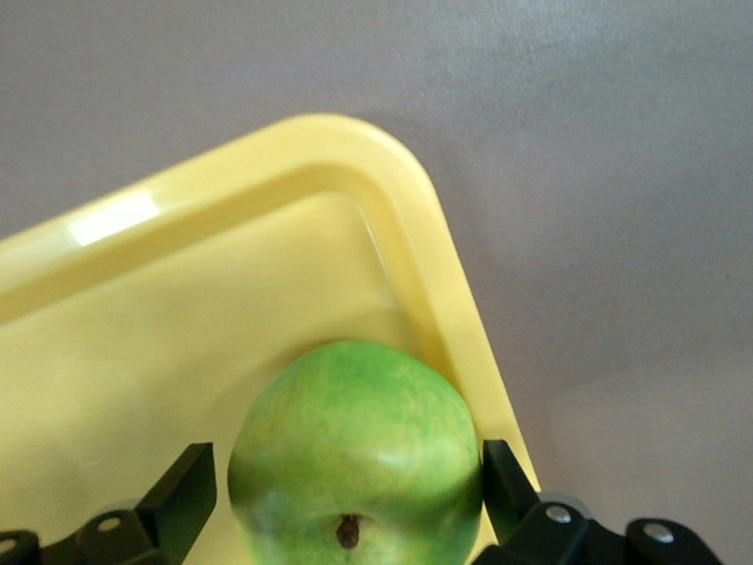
- How far the fingers are from the apple, in mm? Roughly is fine.
- 47 millimetres
- In the wrist image, what vertical offset does the tray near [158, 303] have from the end effector's pointing axis, in mm? Roughly is fine.
- up 51 millimetres
- What's the along-axis gap between the gripper tips and the tray, in mm? Roughly is fine.
- 15 millimetres
